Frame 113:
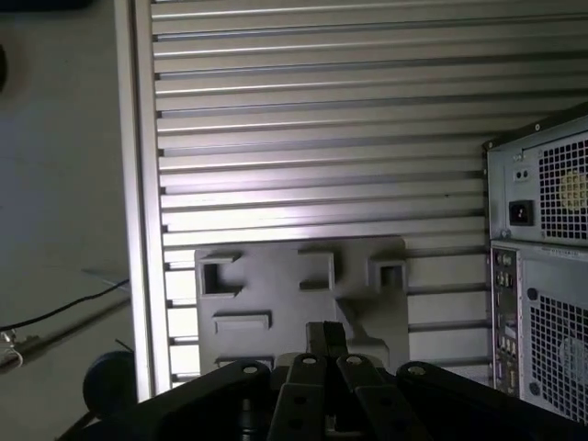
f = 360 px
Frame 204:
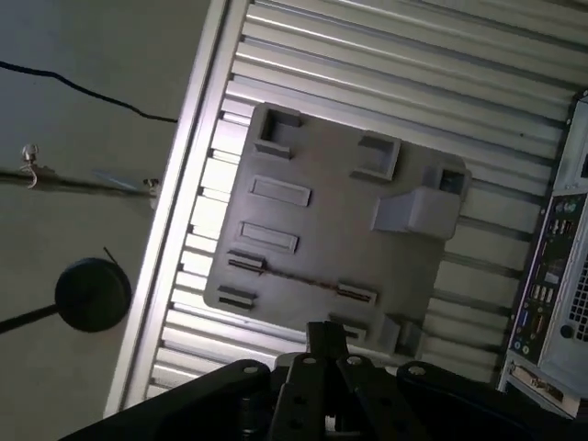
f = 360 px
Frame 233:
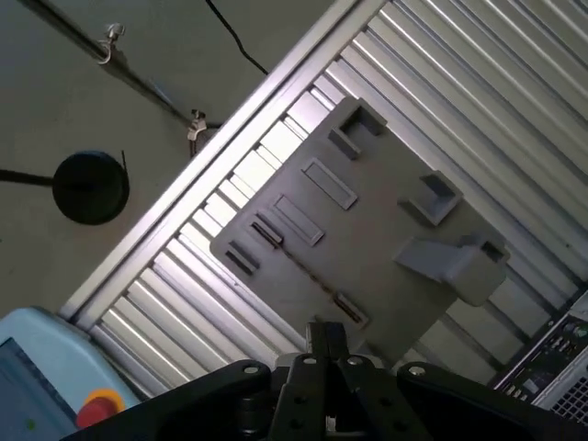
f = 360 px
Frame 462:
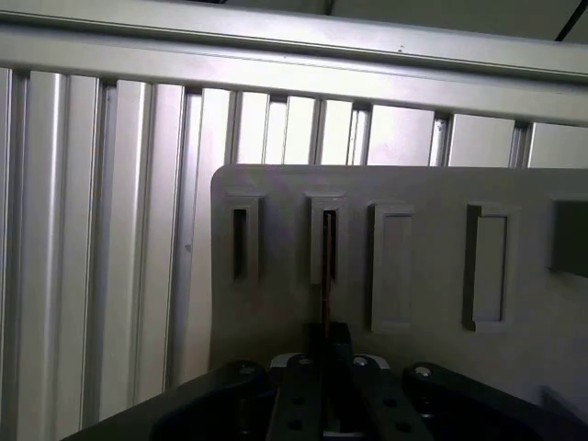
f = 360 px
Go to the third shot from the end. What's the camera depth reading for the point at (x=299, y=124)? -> Its depth is about 355 millimetres.
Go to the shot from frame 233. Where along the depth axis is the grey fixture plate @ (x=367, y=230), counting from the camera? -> Looks like 354 millimetres.
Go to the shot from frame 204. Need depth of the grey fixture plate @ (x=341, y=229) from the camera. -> 356 millimetres from the camera.
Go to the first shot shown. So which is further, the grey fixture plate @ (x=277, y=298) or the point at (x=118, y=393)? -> The point at (x=118, y=393) is the farther one.
